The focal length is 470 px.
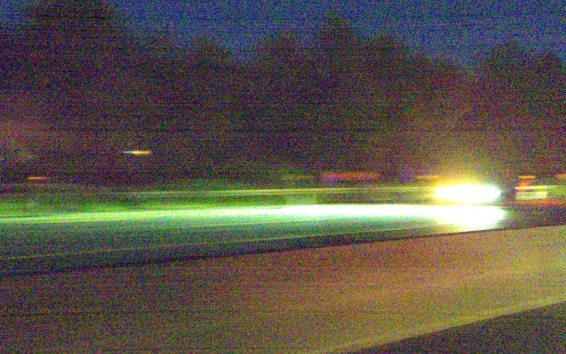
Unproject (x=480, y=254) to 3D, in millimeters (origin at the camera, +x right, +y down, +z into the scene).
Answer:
(2063, 781, 5122)

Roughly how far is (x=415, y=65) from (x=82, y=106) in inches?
1248

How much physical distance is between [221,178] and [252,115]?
32.3ft

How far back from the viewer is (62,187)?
20.4m

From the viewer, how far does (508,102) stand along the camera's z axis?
48813 mm

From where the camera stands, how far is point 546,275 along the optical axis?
5719mm

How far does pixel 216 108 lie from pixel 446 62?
2405 centimetres

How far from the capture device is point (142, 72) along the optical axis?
31.0m

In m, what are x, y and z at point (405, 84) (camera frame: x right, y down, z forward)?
(9.77, -7.16, 38.25)

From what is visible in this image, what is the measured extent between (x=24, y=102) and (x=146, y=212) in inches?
459

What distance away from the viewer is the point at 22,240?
975cm

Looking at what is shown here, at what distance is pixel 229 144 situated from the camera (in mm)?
30765

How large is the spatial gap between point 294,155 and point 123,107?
40.4 feet

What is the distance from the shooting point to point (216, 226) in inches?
494

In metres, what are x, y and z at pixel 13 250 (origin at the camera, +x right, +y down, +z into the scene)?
(-4.97, 1.30, 8.41)

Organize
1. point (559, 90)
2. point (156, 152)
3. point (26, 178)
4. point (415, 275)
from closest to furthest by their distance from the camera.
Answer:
point (415, 275) → point (26, 178) → point (156, 152) → point (559, 90)

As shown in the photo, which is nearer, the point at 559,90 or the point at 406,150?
the point at 406,150

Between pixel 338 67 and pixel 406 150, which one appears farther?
pixel 338 67

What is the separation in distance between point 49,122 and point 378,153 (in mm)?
22479

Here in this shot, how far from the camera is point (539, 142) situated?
159 ft

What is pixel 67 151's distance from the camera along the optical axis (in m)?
23.6

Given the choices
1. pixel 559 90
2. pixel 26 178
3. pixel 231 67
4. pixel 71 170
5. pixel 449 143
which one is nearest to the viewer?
pixel 26 178
